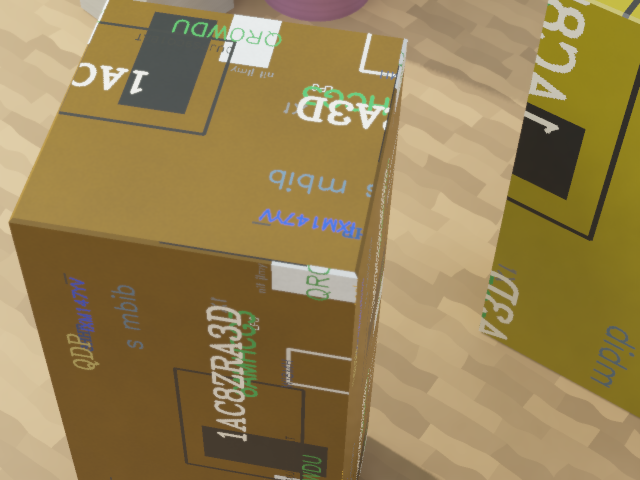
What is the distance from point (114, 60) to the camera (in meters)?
0.293

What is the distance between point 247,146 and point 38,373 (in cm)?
21.5

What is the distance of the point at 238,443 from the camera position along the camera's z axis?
31.8 centimetres

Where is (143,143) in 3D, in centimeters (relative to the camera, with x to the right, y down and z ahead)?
(-3.9, -2.1, 27.6)

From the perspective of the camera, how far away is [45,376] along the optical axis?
1.509 ft

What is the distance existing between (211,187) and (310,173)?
2.2 centimetres

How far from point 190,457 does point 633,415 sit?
0.195 metres

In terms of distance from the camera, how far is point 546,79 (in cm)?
37.0

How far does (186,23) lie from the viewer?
0.301 m

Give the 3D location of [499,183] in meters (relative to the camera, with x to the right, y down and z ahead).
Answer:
(0.075, -0.024, 0.524)

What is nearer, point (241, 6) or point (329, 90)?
point (329, 90)

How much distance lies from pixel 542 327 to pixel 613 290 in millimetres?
43

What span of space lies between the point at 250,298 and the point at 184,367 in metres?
0.036

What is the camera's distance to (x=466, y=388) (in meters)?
0.461

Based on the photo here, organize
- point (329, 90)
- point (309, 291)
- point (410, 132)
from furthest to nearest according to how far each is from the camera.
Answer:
point (410, 132) → point (329, 90) → point (309, 291)

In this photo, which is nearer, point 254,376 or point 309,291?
point 309,291

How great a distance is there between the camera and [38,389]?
456 mm

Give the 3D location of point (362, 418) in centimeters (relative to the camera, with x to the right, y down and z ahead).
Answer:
(1.3, 5.5, 38.5)

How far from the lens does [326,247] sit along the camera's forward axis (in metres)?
0.259

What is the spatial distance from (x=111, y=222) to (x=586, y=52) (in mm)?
158

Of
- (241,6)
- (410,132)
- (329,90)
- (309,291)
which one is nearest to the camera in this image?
(309,291)

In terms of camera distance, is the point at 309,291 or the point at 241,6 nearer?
the point at 309,291

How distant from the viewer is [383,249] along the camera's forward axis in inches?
13.68
